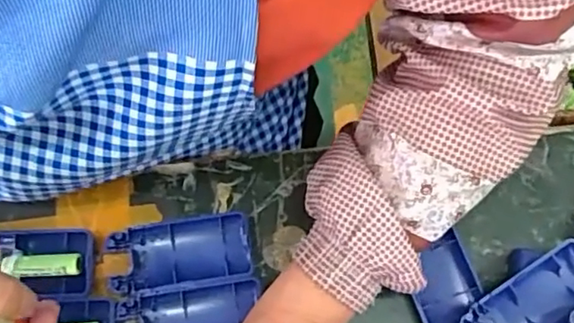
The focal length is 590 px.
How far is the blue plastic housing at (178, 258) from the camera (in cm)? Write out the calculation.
Edges: (106, 252), (248, 228)
Physical size ~ 9.5 cm
Size in the image = sqrt((248 - 106)**2 + (252 - 228)**2) = 144 px
Distance from the camera = focal length * physical size / size in the image = 590 * 9.5 / 144 = 38.9 cm
